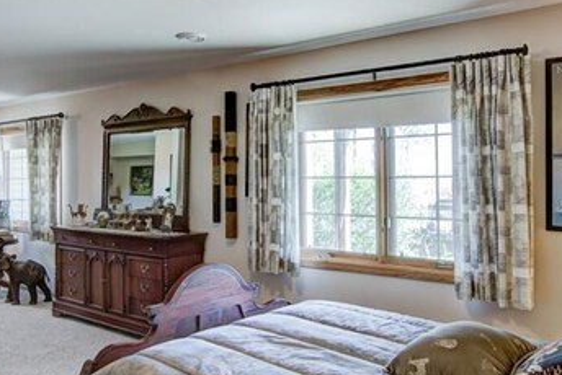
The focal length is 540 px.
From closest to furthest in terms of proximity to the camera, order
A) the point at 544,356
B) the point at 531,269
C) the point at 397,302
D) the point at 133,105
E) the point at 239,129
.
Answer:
the point at 544,356
the point at 531,269
the point at 397,302
the point at 239,129
the point at 133,105

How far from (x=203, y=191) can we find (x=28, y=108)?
10.4 feet

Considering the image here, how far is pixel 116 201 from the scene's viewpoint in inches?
220

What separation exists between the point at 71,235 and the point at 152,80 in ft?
5.81

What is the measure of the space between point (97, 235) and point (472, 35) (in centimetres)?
357

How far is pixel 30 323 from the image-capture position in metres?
4.99

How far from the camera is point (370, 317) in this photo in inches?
111

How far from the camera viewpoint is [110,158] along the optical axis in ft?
18.5

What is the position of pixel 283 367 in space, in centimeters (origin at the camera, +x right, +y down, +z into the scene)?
(0, 69, 210)

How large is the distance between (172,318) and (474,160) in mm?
2073

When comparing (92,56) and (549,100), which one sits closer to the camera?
(549,100)

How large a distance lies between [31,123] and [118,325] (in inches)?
119

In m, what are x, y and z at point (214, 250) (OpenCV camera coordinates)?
(-0.61, 0.57, 4.85)

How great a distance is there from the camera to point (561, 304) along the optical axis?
3370mm

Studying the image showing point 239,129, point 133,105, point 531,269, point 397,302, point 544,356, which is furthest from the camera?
point 133,105

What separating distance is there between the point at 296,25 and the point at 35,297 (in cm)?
430

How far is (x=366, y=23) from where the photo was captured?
12.1ft

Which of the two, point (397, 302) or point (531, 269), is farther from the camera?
point (397, 302)

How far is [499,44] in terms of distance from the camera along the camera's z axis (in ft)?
11.6

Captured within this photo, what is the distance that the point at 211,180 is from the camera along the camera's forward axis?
16.0ft

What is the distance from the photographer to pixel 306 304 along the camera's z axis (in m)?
3.11

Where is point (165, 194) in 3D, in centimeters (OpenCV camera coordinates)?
(-113, 7, 518)

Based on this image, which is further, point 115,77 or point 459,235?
point 115,77
